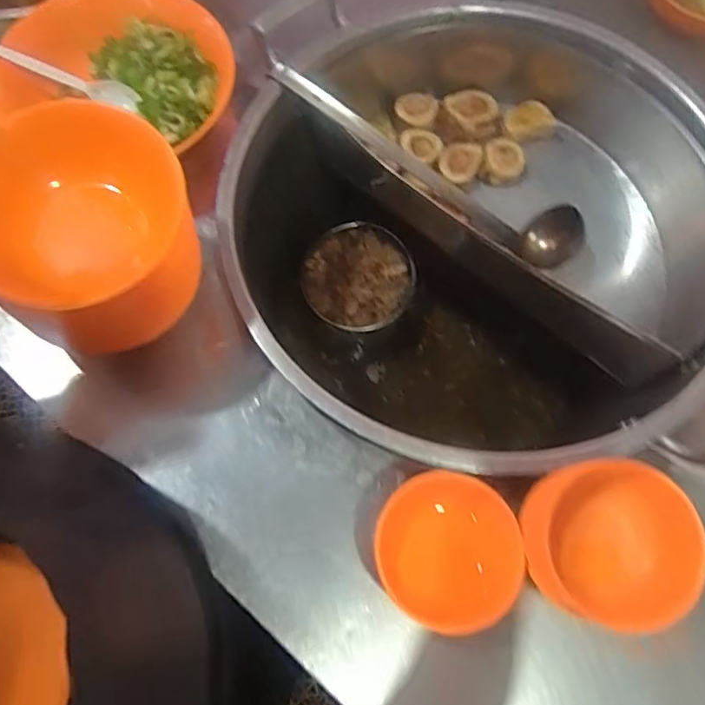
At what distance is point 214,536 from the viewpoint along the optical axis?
482 millimetres

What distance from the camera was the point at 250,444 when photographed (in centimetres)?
50.7

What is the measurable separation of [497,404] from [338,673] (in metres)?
0.444

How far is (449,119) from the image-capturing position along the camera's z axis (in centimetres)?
68.5

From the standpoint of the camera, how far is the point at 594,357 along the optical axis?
629 millimetres

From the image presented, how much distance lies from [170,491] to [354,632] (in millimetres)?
180

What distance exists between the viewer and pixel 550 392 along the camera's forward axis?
31.41 inches

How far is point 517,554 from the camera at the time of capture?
1.445 feet

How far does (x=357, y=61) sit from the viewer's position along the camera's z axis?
2.050ft

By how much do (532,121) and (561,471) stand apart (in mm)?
411

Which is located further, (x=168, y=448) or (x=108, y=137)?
(x=168, y=448)

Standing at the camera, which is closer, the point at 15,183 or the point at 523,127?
the point at 15,183

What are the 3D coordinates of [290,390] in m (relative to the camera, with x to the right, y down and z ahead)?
(-0.055, 0.033, 0.524)

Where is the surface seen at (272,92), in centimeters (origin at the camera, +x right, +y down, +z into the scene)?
(-7.7, -25.0, 56.6)

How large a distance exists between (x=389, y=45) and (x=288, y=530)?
1.617 ft

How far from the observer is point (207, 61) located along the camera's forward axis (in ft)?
1.908

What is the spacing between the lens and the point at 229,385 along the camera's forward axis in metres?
0.523

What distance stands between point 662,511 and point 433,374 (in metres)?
0.417

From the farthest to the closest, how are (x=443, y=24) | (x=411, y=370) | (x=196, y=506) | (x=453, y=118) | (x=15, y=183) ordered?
1. (x=411, y=370)
2. (x=453, y=118)
3. (x=443, y=24)
4. (x=196, y=506)
5. (x=15, y=183)

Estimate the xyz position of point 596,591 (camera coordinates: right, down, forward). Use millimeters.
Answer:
(166, 163, 424)

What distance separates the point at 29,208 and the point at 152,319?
119 mm

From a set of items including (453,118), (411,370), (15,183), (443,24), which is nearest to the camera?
(15,183)
